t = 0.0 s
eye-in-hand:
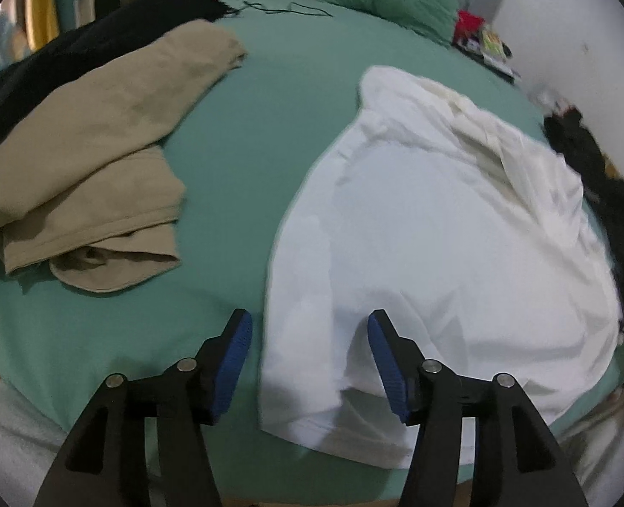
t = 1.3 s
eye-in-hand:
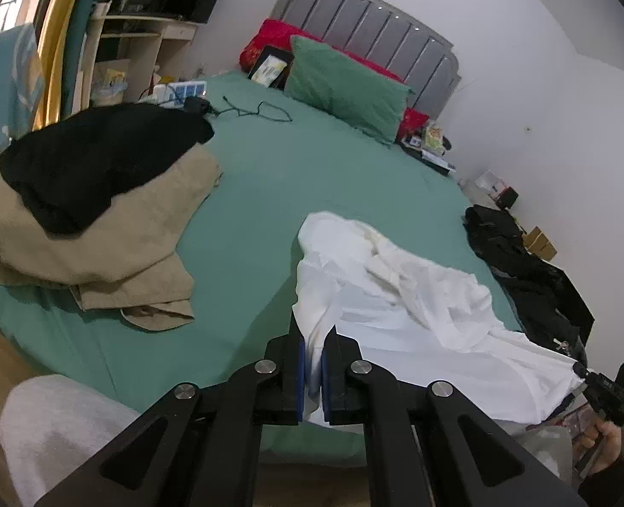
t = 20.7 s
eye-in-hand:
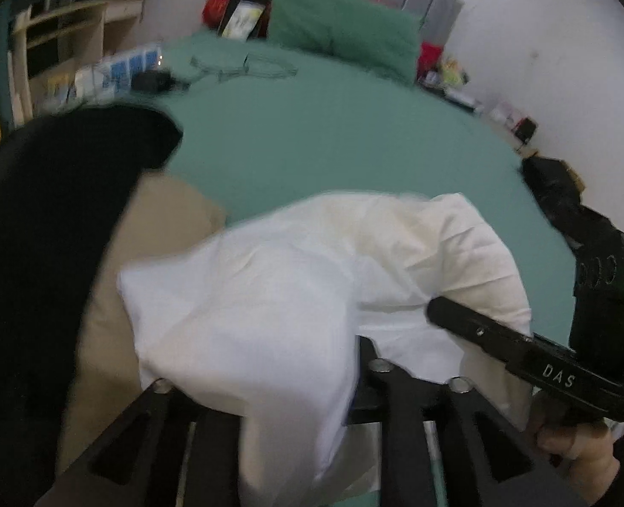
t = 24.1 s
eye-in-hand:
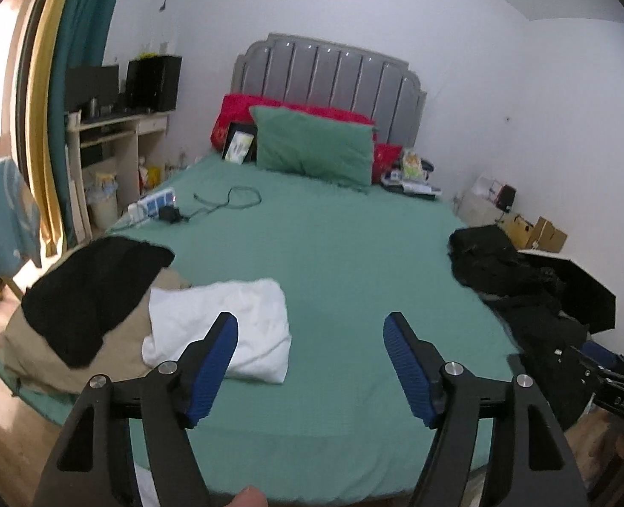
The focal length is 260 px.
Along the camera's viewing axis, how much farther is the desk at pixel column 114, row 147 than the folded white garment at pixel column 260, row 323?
Something like 94.1 centimetres.
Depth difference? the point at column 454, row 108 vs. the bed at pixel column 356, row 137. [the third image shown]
Around 57.5 centimetres deeper.
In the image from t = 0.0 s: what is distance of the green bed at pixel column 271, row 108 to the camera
The depth is 18.9 centimetres.
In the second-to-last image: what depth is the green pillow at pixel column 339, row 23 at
Depth: 68.7 centimetres.
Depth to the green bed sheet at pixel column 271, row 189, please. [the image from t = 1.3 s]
Roughly 45.6 centimetres.
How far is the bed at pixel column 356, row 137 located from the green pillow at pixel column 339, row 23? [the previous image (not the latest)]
~76.4 centimetres
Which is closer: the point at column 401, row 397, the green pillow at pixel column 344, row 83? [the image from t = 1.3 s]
The point at column 401, row 397 is the nearer one.
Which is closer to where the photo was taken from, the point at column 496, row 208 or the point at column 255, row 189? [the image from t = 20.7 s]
The point at column 255, row 189 is the nearer one.
